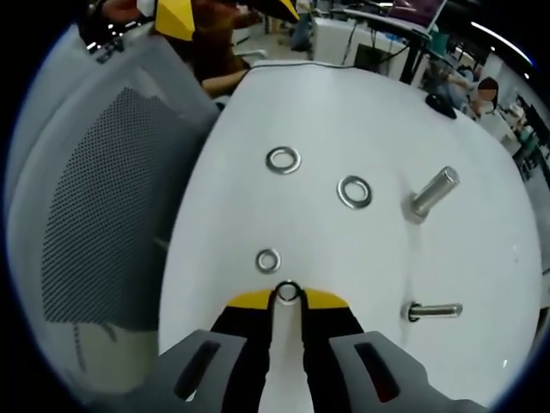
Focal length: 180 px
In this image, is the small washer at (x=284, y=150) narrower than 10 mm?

No

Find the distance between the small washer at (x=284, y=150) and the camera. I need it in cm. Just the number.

18.9

